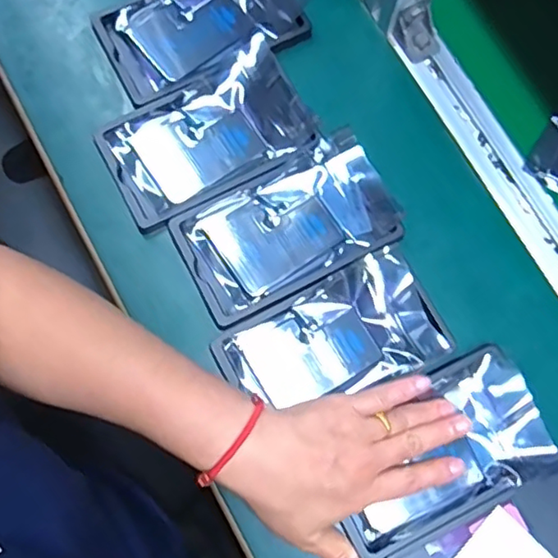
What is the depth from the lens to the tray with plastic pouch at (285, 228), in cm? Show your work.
Opposite edges: (191, 275), (381, 179)
True size across the line of sight ~ 16.4 cm
Size in pixels = sqrt((381 - 191)**2 + (275 - 179)**2) = 213 px
Focal length ~ 580 px
Distance from the camera = focal length * true size / size in pixels = 580 * 16.4 / 213 = 44.7 cm
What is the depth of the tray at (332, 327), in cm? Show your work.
Opposite edges: (227, 380), (415, 277)
True size across the line of sight ~ 15.7 cm
Size in pixels = sqrt((415 - 227)**2 + (380 - 277)**2) = 214 px
Distance from the camera = focal length * true size / size in pixels = 580 * 15.7 / 214 = 42.6 cm
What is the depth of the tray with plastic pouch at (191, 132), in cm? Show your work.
Opposite edges: (118, 188), (289, 83)
True size across the line of sight ~ 15.8 cm
Size in pixels = sqrt((289 - 118)**2 + (188 - 83)**2) = 201 px
Distance from the camera = focal length * true size / size in pixels = 580 * 15.8 / 201 = 45.6 cm
